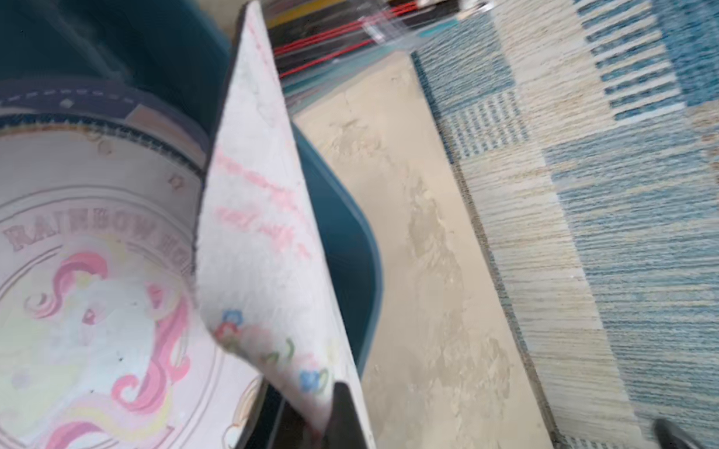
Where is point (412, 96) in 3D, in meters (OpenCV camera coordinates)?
(0.066, -0.153, 0.487)

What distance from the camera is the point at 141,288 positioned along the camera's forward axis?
0.602 ft

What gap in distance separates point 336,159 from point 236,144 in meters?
0.286

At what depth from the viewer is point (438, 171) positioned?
49.9 centimetres

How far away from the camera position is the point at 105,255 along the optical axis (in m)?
0.175

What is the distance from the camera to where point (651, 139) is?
433mm

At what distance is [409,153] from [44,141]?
0.355 metres

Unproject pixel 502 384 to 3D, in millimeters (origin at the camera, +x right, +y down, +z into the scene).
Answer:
(178, 185, 525)

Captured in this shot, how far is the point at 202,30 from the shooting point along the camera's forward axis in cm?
20.6

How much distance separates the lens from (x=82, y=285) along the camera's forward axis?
0.166 metres

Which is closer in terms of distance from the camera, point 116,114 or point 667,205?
point 116,114

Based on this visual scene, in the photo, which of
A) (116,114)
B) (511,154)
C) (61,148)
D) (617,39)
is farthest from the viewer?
(511,154)

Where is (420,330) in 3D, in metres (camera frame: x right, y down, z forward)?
(0.061, 0.099, 0.417)

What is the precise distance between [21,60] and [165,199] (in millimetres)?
105

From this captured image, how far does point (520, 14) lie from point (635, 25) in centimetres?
11.6

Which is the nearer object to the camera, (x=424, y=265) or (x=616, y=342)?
(x=424, y=265)

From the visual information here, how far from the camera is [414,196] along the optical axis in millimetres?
451

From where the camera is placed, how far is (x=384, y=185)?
0.412 m

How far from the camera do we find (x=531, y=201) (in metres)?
0.539

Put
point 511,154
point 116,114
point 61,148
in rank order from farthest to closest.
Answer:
1. point 511,154
2. point 116,114
3. point 61,148

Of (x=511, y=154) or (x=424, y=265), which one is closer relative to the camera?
(x=424, y=265)

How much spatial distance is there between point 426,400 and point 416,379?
25mm

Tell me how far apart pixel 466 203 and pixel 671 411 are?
342mm
